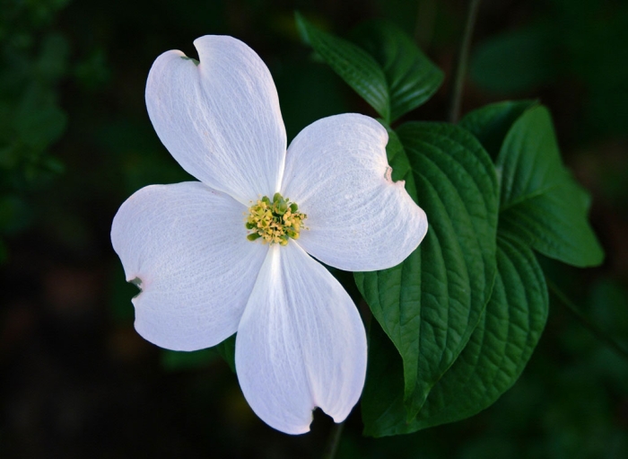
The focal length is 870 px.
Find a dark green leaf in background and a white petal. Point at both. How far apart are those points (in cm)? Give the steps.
Dark green leaf in background: at (441, 260), depth ≈ 18.8 cm
White petal: at (300, 344), depth ≈ 18.3 cm
Gap across the image ≈ 3.5 cm
Depth gap = 18.8 − 18.3 = 0.5 cm
Distance = √(gap across the image² + depth gap²) = √(3.5² + 0.5²) = 3.5 cm
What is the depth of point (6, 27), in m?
0.237
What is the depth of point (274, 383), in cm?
18.2
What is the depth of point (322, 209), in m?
0.184
